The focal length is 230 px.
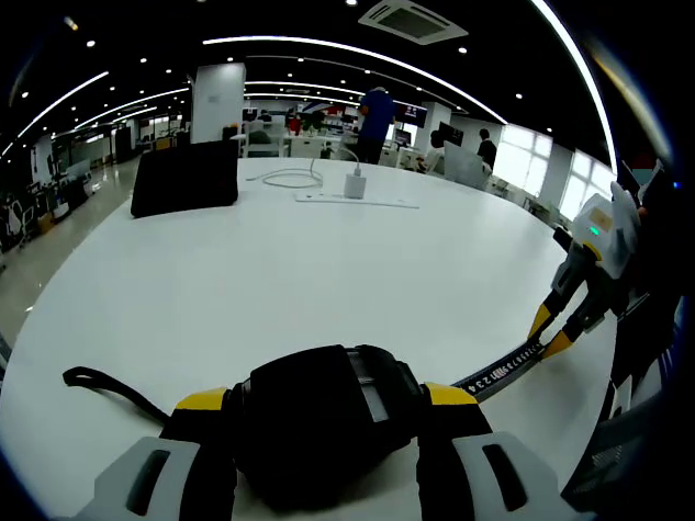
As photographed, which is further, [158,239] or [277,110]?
[277,110]

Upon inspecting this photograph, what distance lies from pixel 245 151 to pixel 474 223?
2950 mm

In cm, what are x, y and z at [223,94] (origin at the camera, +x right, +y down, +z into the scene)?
(-275.6, -388.7, 381.1)

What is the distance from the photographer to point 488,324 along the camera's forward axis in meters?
0.229

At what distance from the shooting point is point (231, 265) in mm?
242

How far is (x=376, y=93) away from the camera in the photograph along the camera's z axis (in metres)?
2.424

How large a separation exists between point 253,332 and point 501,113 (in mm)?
6590

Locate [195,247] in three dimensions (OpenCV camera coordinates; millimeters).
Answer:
(-199, -21, 263)

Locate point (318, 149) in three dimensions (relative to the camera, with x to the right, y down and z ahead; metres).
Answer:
(-0.392, -1.592, 3.073)

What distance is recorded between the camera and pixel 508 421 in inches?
4.93

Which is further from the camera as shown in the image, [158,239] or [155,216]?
[155,216]

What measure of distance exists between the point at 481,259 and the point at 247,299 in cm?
38.1

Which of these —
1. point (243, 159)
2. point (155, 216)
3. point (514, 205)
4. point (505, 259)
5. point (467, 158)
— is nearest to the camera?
point (155, 216)

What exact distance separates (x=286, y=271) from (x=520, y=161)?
625.6cm

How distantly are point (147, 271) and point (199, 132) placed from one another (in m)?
5.737

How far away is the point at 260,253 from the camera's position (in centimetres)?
27.4

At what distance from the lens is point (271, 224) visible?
1.140 feet

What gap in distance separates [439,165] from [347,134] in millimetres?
1577

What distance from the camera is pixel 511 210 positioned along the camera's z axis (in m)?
1.052

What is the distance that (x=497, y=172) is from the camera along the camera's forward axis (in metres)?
4.827

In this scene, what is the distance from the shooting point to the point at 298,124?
342.1 cm

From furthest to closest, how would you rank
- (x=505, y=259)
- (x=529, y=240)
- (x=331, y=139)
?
1. (x=331, y=139)
2. (x=529, y=240)
3. (x=505, y=259)

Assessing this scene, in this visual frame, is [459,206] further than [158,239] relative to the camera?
Yes
